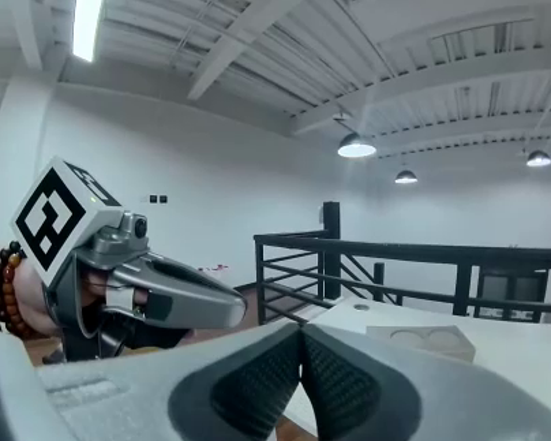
From the look of it, pixel (473,112) is 2.64 meters from the camera.
From the look of it, pixel (252,64) is 2.34 meters from the camera.
From the look of it, pixel (426,98) is 2.68 meters from the camera.
From the look of it, pixel (147,167) is 2.35 meters from the camera.
From the look of it, pixel (298,78) is 2.59 meters from the camera.
From the look of it, pixel (232,245) is 3.07 meters from the camera.
From the lens, pixel (311,146) is about 4.21 meters away.
Straight-line distance, pixel (232,245) to pixel (473,112): 5.05 meters.
